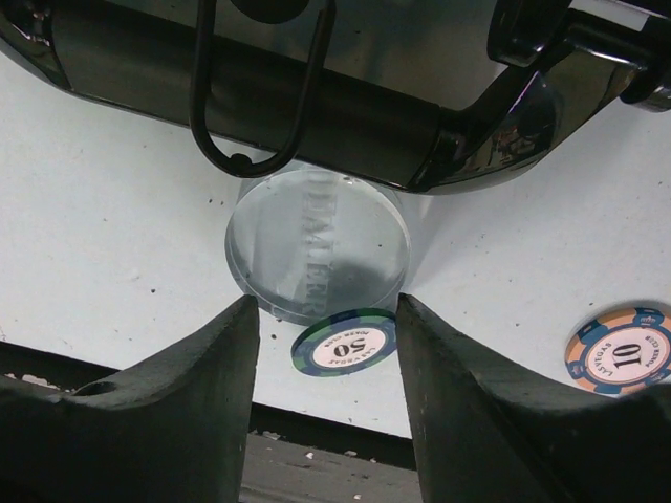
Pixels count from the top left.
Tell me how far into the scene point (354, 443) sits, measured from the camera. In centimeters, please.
20.1 centimeters.
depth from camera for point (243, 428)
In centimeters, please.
12.0 centimeters.
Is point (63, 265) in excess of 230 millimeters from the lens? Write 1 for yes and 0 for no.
0
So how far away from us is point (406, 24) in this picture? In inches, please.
4.4 inches.
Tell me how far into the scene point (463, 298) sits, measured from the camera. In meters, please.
0.155 meters.
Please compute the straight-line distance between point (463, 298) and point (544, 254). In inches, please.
1.2 inches.
